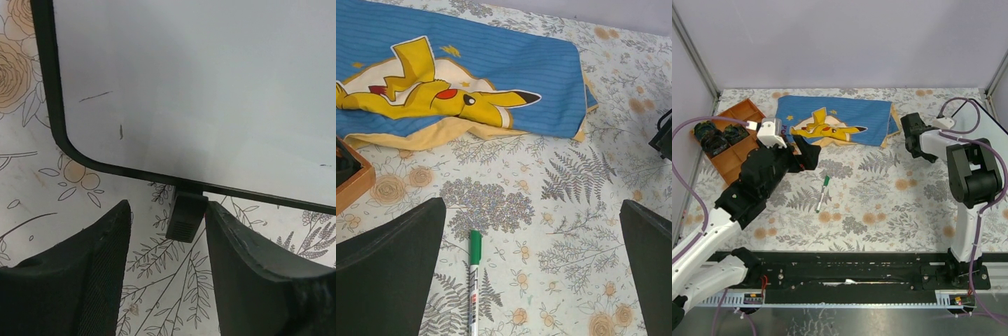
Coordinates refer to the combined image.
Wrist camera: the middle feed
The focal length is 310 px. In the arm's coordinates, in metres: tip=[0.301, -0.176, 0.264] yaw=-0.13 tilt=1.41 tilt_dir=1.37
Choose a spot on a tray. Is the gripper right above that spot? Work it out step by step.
Tray: pixel (340, 197)
Where the gripper would land: (448, 285)
Error right in the picture ≈ -0.126 m
Error up in the picture ≈ 0.070 m
Picture right, in the arm's axes = (cos(yaw), sin(yaw)) = (cos(-0.13), sin(-0.13)) = (0.992, -0.130)
Picture up, in the arm's axes = (-sin(yaw), cos(yaw)) = (0.130, 0.992)
Move = error right × picture right + error up × picture up = -0.126 × (0.992, -0.130) + 0.070 × (0.130, 0.992) = (-0.116, 0.086) m
Target = tip + move = (0.301, -0.176) + (-0.116, 0.086) = (0.185, -0.090) m
Distance to move = √((-0.116)² + 0.086²) = 0.144 m
Lined up (within 0.02 m)? 0.144 ≥ 0.02, so no
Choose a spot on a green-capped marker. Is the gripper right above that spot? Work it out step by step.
Green-capped marker: pixel (474, 279)
Where the gripper would land: (448, 285)
Error right in the picture ≈ 0.028 m
Error up in the picture ≈ 0.007 m
Picture right, in the arm's axes = (cos(yaw), sin(yaw)) = (cos(-0.13), sin(-0.13)) = (0.992, -0.130)
Picture up, in the arm's axes = (-sin(yaw), cos(yaw)) = (0.130, 0.992)
Move = error right × picture right + error up × picture up = 0.028 × (0.992, -0.130) + 0.007 × (0.130, 0.992) = (0.029, 0.003) m
Target = tip + move = (0.301, -0.176) + (0.029, 0.003) = (0.330, -0.173) m
Distance to move = √(0.029² + 0.003²) = 0.029 m
Lined up (within 0.02 m)? 0.029 ≥ 0.02, so no
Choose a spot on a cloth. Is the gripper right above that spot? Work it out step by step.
Cloth: pixel (448, 70)
Where the gripper would land: (448, 285)
Error right in the picture ≈ -0.048 m
Error up in the picture ≈ 0.299 m
Picture right, in the arm's axes = (cos(yaw), sin(yaw)) = (cos(-0.13), sin(-0.13)) = (0.992, -0.130)
Picture up, in the arm's axes = (-sin(yaw), cos(yaw)) = (0.130, 0.992)
Move = error right × picture right + error up × picture up = -0.048 × (0.992, -0.130) + 0.299 × (0.130, 0.992) = (-0.009, 0.303) m
Target = tip + move = (0.301, -0.176) + (-0.009, 0.303) = (0.292, 0.127) m
Distance to move = √((-0.009)² + 0.303²) = 0.303 m
Lined up (within 0.02 m)? 0.303 ≥ 0.02, so no
